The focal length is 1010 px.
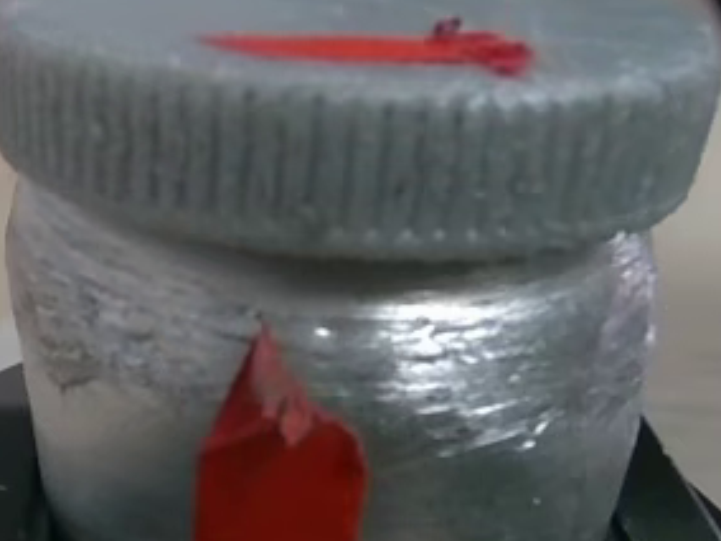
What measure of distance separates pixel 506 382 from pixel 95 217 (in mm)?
26

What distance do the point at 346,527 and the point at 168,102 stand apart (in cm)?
2.6

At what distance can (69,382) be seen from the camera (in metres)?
0.060

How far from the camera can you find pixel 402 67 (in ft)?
0.184

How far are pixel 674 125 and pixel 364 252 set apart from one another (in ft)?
0.064

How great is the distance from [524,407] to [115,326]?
24 millimetres

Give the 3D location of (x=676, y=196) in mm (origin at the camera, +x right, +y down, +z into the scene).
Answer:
(18, -4, 63)

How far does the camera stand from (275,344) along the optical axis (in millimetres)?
56

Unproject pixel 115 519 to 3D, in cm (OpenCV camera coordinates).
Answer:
(-1.5, 1.6, 6.1)

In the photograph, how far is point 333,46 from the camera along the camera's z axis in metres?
0.058

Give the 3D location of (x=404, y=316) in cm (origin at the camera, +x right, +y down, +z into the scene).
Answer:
(0.2, 0.3, 5.7)

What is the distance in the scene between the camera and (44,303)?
0.060m

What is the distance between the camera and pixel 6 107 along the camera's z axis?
0.059m

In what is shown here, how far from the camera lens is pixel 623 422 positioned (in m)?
0.067

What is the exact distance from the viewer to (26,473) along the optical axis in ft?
0.220

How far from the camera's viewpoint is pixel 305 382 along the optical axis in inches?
2.23
